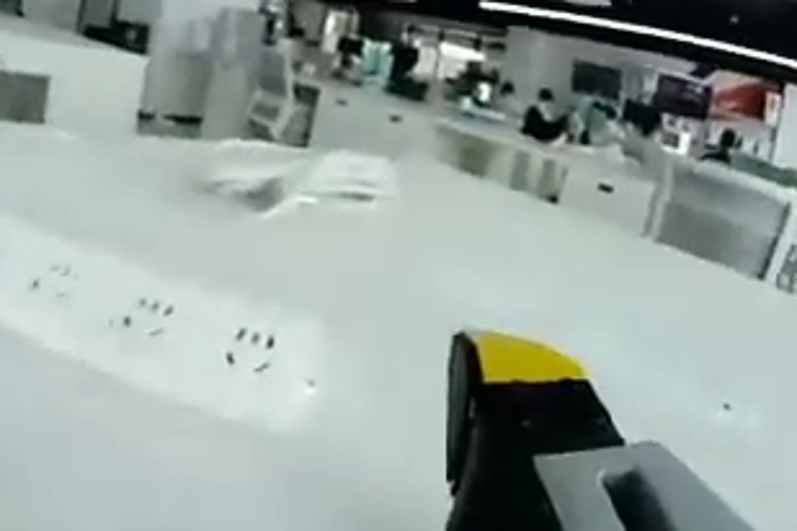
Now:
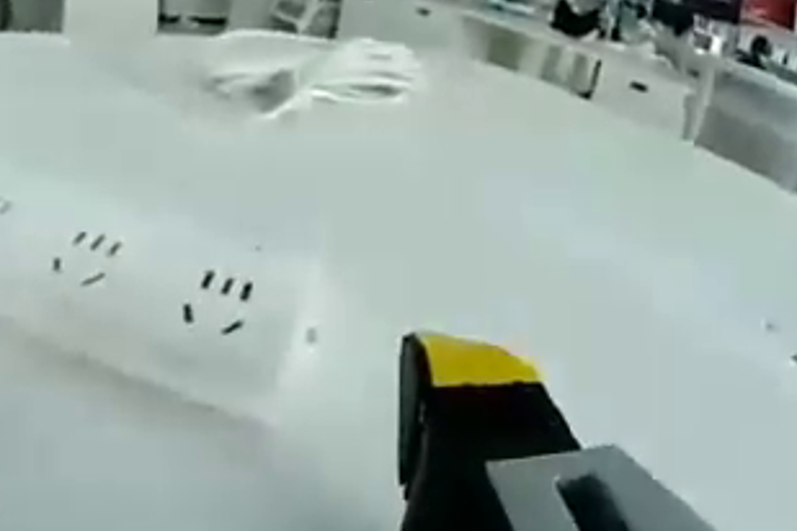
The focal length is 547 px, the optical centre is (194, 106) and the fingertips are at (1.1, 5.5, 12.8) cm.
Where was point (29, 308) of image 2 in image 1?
[68, 341]
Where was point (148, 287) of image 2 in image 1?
[185, 336]
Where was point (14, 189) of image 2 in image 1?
[43, 247]
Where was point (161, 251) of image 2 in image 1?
[193, 312]
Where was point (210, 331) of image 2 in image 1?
[244, 371]
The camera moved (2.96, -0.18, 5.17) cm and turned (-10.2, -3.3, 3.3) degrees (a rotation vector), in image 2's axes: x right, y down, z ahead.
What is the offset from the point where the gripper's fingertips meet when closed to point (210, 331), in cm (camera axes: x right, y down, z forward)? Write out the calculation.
Match in image 1: (244, 371)
Lens distortion: too large to triangulate
Estimated depth ≈ 15.0 cm
Right of the camera ≈ 0.5 cm
Down from the camera ≈ 6.6 cm
Offset = (right, down, depth) − fingertips = (0.5, 6.6, 15.0) − (1.1, 5.5, 12.8) = (-0.6, 1.1, 2.2) cm
Between the fingers? no
